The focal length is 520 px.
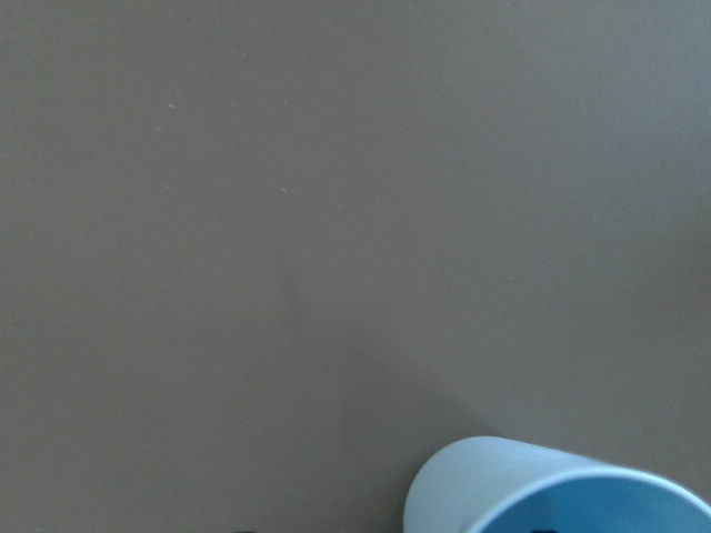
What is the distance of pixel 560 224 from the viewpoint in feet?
0.664

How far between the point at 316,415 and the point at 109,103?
142 mm

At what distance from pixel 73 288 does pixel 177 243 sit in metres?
0.040

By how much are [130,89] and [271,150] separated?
59 millimetres

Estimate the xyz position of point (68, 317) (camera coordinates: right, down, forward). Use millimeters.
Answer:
(-105, 17, 188)

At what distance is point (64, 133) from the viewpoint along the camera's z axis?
7.68 inches

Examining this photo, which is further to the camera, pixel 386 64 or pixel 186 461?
pixel 386 64

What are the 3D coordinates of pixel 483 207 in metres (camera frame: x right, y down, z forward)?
(0.050, -0.024, 0.201)

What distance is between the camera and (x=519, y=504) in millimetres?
187

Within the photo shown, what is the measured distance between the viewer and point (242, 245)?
0.194 m

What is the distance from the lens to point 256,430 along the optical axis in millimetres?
187

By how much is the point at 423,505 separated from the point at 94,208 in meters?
0.157

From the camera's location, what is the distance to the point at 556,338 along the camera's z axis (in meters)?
0.197

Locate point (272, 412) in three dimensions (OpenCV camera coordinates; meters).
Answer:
(-0.030, 0.052, 0.188)

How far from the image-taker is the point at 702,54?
0.703ft

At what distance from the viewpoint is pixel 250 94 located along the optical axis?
7.92 inches

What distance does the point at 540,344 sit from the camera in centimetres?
19.6

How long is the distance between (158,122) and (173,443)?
0.393 feet

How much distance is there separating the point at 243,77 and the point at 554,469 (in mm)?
175
